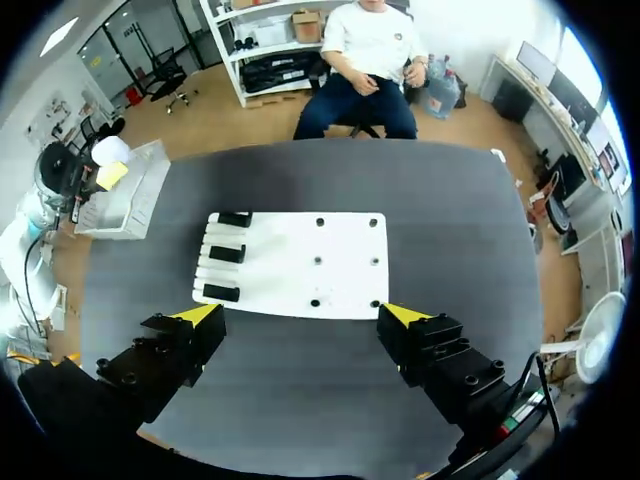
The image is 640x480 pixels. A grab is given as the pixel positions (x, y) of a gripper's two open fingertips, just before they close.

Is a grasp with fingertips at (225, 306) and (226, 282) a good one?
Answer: Yes

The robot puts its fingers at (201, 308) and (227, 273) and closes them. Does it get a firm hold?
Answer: Yes

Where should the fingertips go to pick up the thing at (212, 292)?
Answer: [[223, 307], [226, 280]]

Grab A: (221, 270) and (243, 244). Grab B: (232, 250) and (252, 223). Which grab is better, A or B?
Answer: A

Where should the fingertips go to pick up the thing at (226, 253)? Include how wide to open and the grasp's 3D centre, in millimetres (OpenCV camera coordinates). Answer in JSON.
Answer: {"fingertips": [[230, 269], [233, 244]], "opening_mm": 41, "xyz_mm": [-117, 36, 311]}

